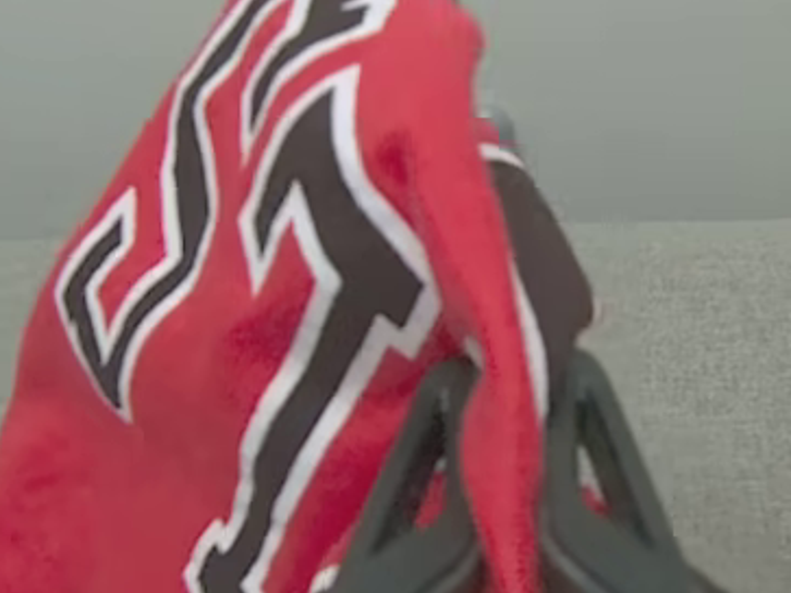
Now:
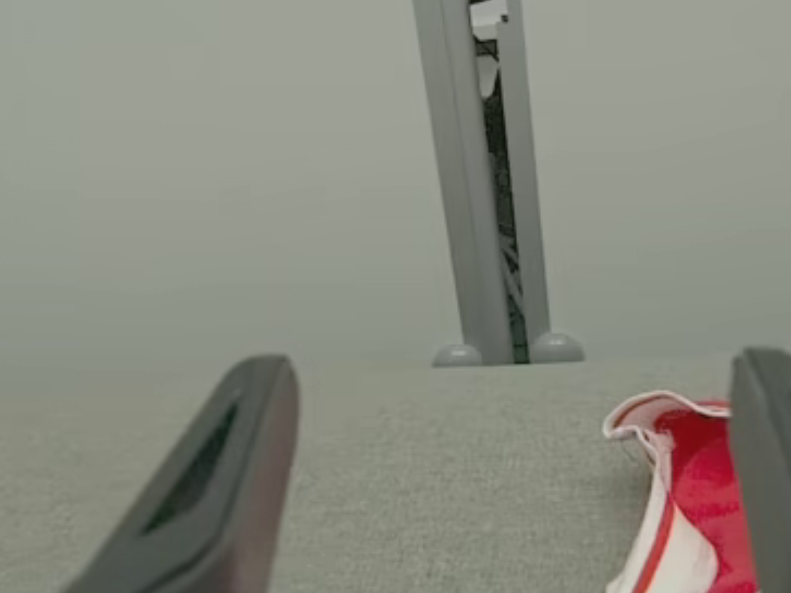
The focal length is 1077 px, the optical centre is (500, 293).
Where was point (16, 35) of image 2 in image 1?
out of view
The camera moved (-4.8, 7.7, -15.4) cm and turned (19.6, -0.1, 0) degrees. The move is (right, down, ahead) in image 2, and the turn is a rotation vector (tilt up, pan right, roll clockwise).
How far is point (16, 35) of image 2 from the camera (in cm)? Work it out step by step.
Match in image 1: out of view, so can't triangulate
Depth ≈ 71.2 cm
